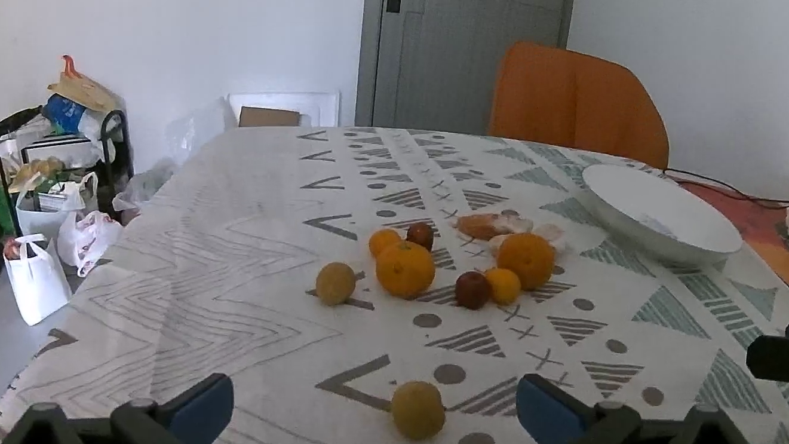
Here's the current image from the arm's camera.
Which should a helper touch first if told to work through the objects from right to left in this photo, the yellowish fruit @ 336,279 or the brownish fruit @ 472,290?
A. the brownish fruit
B. the yellowish fruit
Answer:
A
Someone behind the camera has a finger on the yellowish fruit @ 336,279. Should I tell them to slide it left or right to reach the brownish fruit @ 472,290?
A. left
B. right
Answer:
B
